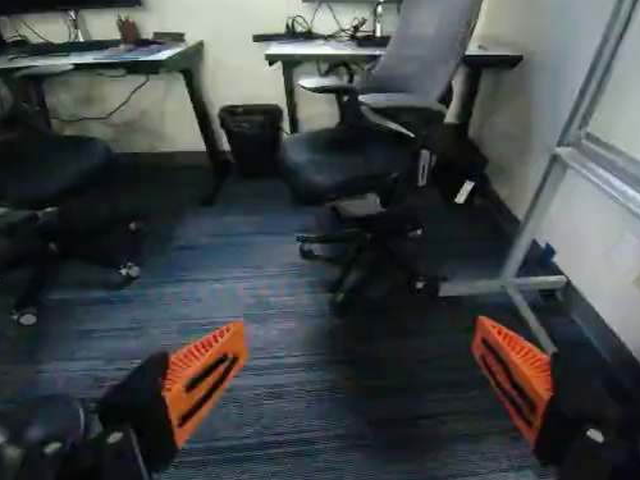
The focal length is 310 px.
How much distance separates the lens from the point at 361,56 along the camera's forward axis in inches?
57.27

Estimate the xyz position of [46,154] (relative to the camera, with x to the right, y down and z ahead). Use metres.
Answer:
(-0.982, -0.307, 1.233)

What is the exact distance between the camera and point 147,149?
233.3 cm

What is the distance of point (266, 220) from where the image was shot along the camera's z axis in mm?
1731

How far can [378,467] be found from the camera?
30.54 inches

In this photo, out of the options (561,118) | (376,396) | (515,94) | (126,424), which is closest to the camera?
(126,424)

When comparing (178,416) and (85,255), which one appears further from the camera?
(85,255)

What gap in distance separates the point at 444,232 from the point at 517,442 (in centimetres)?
101.3

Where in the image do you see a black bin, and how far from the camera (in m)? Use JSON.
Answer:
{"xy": [254, 135], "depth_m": 1.960}

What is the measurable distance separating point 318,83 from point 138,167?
169.9 centimetres

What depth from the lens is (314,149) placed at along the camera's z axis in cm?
113.4

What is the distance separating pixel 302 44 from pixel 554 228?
1.51m

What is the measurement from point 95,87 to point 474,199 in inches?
94.92

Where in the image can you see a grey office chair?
[384,90]

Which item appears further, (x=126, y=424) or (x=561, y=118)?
(x=561, y=118)

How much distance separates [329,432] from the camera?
2.825ft

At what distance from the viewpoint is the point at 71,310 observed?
51.67 inches

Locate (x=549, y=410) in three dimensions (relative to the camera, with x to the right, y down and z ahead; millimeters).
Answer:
(85, 63, 100)

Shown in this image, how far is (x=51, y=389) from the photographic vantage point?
41.10 inches
